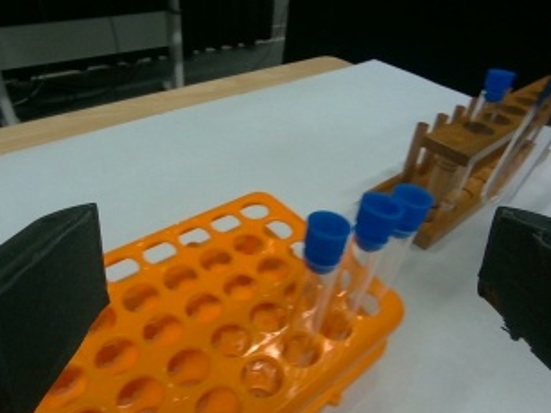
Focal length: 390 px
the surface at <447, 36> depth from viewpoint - 1.040 metres
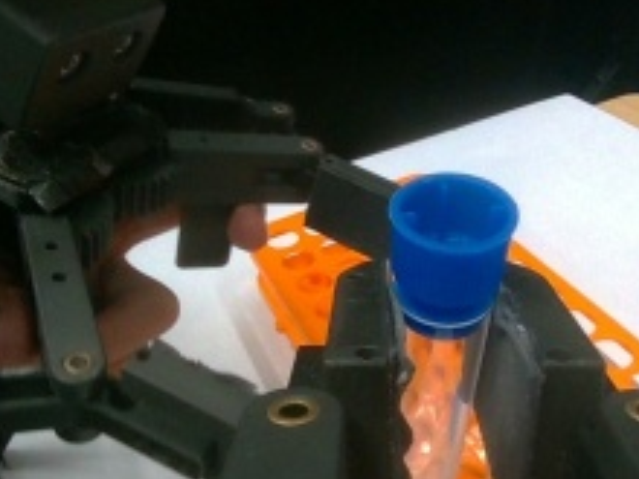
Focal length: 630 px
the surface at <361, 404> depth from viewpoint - 0.075 metres
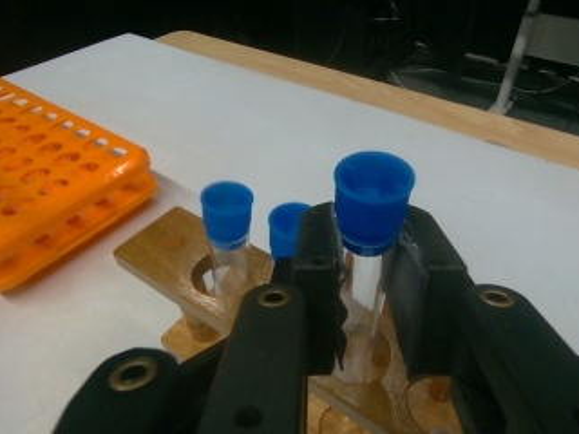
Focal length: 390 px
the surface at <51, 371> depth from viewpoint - 0.222 metres
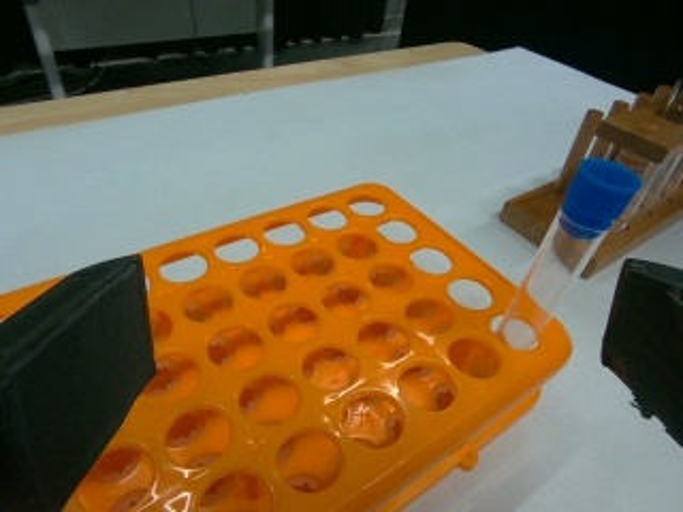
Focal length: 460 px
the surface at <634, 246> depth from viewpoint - 0.300 metres
